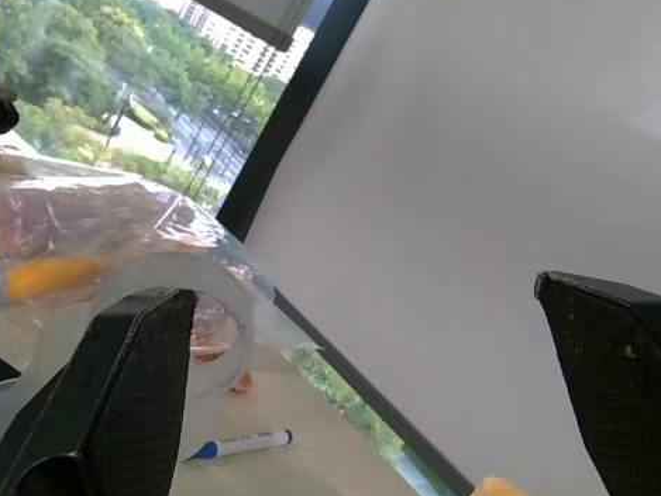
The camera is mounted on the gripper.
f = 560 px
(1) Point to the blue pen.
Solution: (240, 444)
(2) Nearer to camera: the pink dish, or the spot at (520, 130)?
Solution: Pink dish not visible
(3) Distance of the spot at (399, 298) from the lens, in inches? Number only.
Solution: 29.1
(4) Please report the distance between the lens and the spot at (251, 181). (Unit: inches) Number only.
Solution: 35.3
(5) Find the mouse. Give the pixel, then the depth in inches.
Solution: Not in frame
